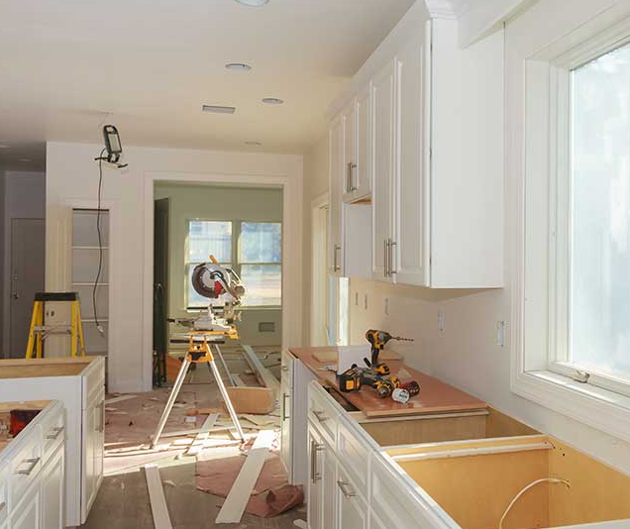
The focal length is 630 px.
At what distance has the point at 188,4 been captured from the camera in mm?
2814

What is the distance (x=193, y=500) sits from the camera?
3.68 metres

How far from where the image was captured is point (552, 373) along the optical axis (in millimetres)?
2170

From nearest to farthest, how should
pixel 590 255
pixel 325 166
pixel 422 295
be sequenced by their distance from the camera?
pixel 590 255 → pixel 422 295 → pixel 325 166

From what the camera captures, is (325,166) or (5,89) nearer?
(5,89)

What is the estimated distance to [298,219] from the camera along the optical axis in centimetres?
695

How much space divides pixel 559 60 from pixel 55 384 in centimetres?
257

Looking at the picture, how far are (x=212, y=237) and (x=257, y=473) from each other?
6274 mm

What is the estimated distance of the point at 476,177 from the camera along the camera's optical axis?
230cm

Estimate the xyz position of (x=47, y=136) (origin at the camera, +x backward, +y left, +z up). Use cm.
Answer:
(-610, 258, 124)

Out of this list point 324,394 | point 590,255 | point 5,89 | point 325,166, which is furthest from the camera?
point 325,166

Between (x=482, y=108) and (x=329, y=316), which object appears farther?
(x=329, y=316)

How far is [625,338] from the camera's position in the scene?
189 centimetres

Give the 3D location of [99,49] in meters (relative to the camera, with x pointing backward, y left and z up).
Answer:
(-3.47, 1.18, 1.18)

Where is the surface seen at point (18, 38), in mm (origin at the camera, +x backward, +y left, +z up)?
(-3320, 1555, 1187)

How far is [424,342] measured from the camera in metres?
3.26

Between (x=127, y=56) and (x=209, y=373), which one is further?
(x=209, y=373)

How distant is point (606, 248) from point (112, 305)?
221 inches

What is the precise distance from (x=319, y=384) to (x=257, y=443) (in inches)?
79.7

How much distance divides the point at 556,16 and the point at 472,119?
0.44 meters

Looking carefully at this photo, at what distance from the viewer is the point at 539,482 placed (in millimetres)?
2007

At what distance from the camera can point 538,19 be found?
2.12m

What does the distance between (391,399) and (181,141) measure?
4.45m
